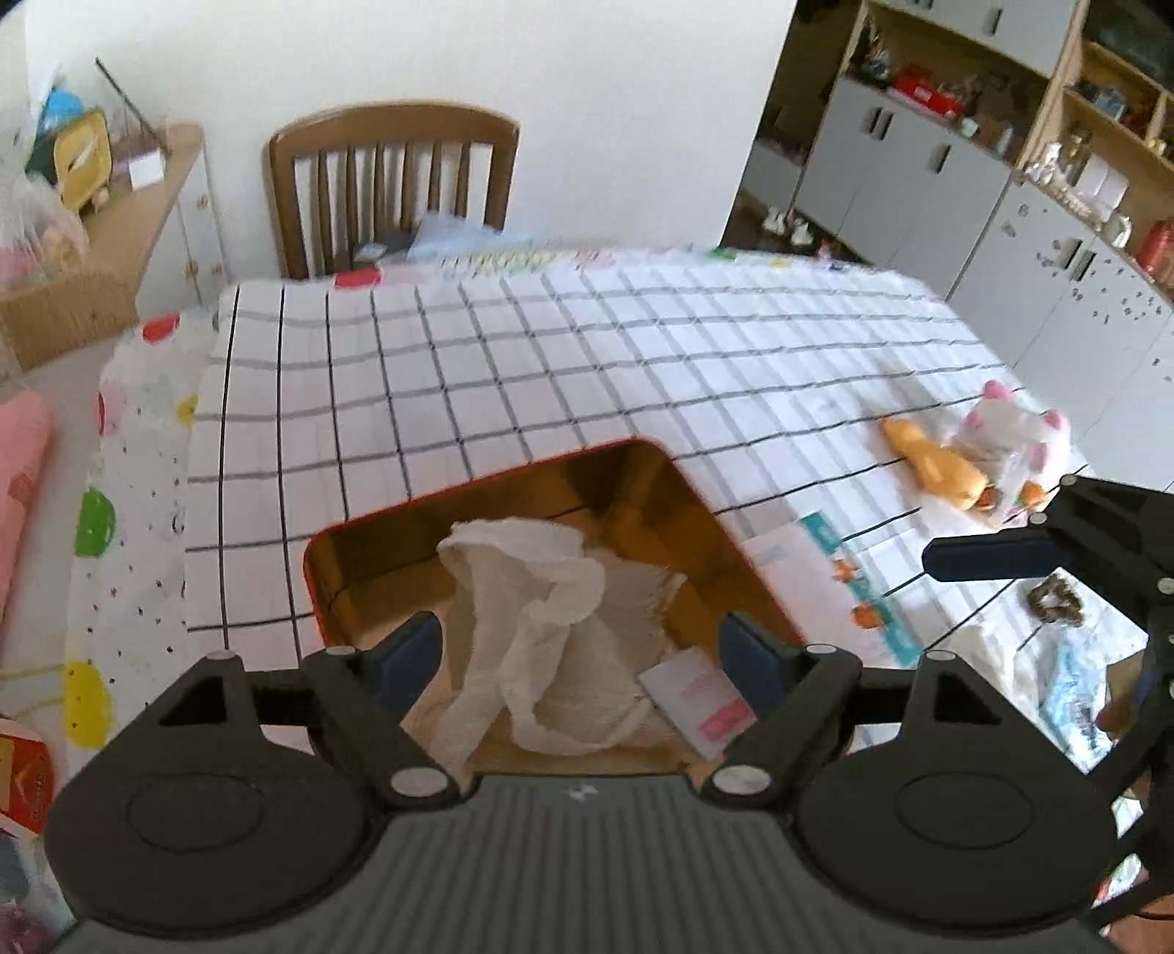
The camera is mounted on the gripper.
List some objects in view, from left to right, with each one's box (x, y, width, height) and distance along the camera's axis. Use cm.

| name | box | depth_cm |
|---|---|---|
| white cabinet | [136, 151, 90, 170] | 55.6 |
| wooden chair | [268, 102, 251, 177] | 78.0 |
| brown box | [304, 440, 497, 218] | 25.7 |
| crumpled white tissue | [428, 519, 255, 252] | 20.1 |
| white cabinet | [741, 140, 61, 71] | 253.2 |
| white cabinet | [795, 79, 97, 154] | 203.4 |
| white cabinet | [837, 101, 100, 165] | 196.8 |
| orange plush toy | [879, 418, 109, 93] | 36.2 |
| white cabinet | [888, 125, 122, 172] | 161.0 |
| red box | [894, 70, 70, 53] | 160.9 |
| white pink plush toy | [951, 381, 120, 130] | 38.1 |

